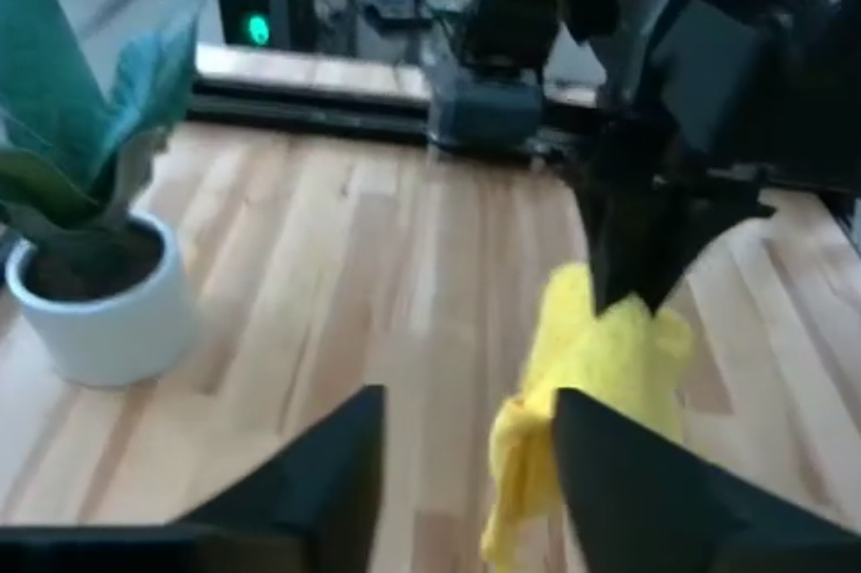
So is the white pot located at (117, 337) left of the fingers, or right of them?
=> left
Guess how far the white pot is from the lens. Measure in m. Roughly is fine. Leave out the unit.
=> 0.36
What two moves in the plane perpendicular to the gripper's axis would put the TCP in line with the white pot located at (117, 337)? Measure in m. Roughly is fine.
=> left: 0.20, then down: 0.08
